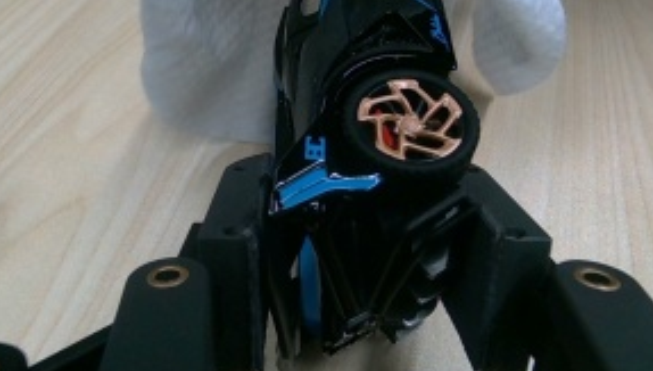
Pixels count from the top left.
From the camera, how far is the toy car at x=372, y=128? about 7.0 cm
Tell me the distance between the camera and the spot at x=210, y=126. about 15.4 cm
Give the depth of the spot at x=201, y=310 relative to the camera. about 6.2 cm
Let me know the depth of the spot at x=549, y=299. about 7.1 cm
